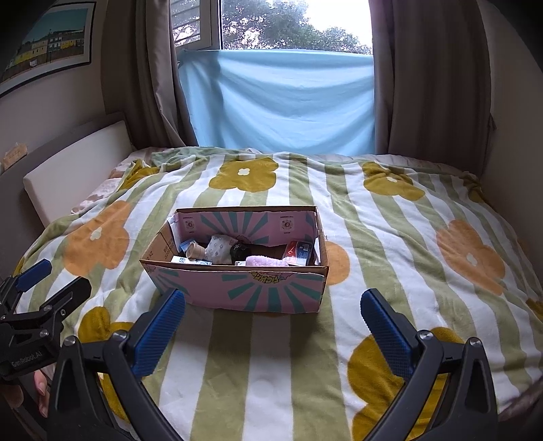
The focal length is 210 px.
The 3D distance between the tan cap near x=197, y=251 and the surface at x=335, y=211 comes to 383 millimetres.
The tan cap near x=197, y=251 is at a depth of 400 millimetres.
The surface at x=335, y=211 and the blue sheet near x=278, y=101 differ in depth, and the closer of them is the surface at x=335, y=211.
Between the blue sheet near x=278, y=101 and the patterned pouch near x=221, y=249, the distance is 929 millimetres.
Between the patterned pouch near x=221, y=249 and the surface at x=433, y=195, the greater distance from the camera belongs to the surface at x=433, y=195.
Measured point to point, the surface at x=421, y=271 and the dark jar near x=240, y=252 are 396 millimetres apart.
Relative to the camera, the dark jar near x=240, y=252 sits at a depth of 422 millimetres.
By my estimate, the surface at x=144, y=285 is 387 millimetres from the camera.
